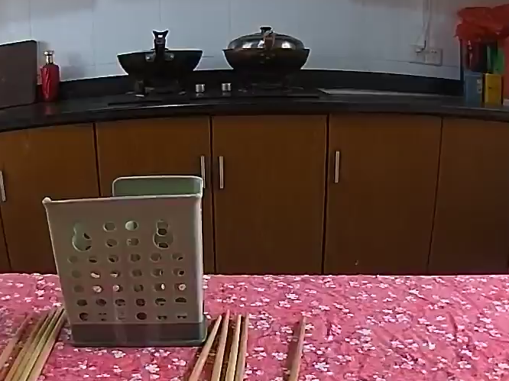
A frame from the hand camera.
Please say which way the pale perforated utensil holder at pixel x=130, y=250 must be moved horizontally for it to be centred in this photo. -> Right.
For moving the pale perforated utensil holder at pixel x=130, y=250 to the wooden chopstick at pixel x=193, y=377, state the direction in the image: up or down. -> Down.
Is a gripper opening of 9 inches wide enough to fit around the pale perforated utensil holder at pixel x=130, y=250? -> Yes.
